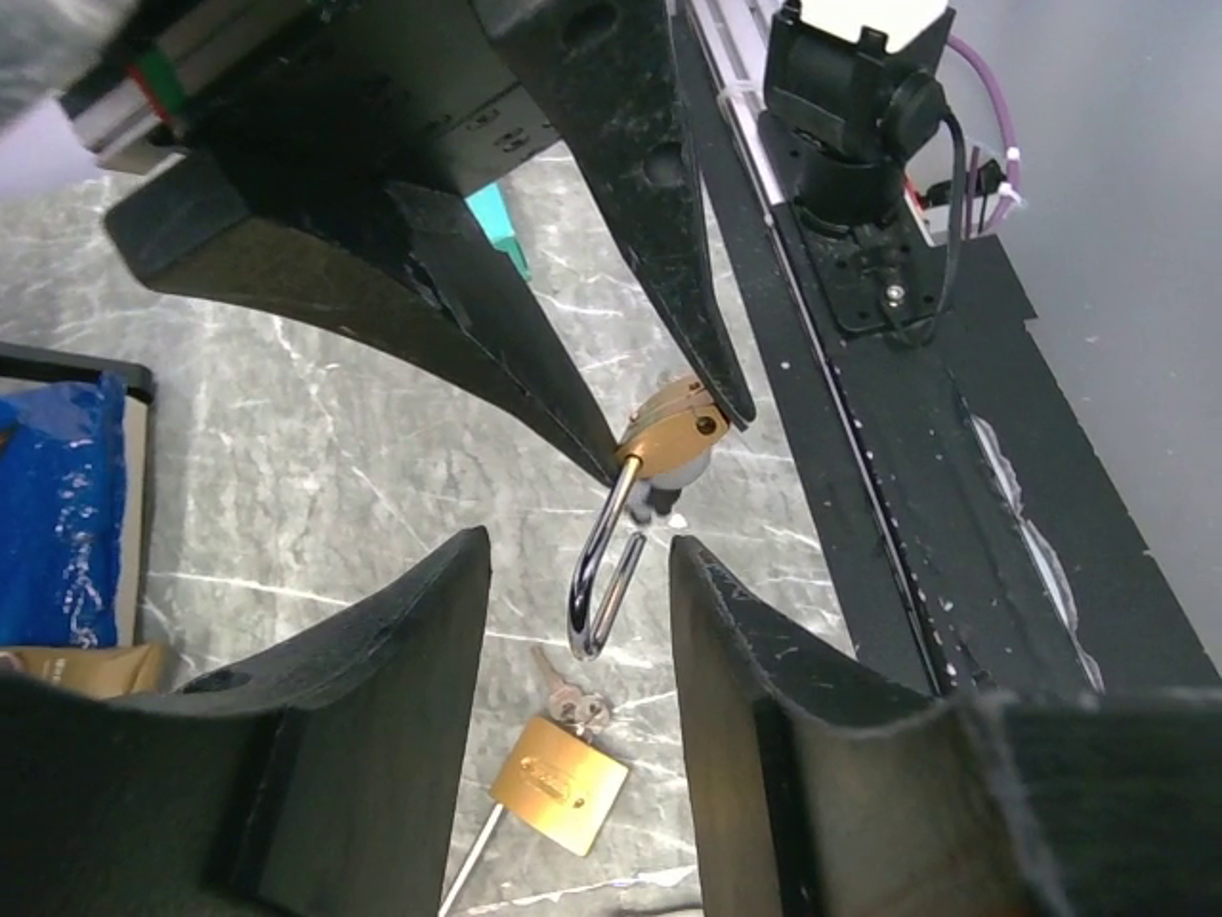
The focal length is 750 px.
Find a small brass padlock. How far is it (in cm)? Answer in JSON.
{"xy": [558, 782], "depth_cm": 36.0}
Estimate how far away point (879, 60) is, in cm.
34.5
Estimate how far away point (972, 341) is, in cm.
43.7
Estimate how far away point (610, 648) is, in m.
0.399
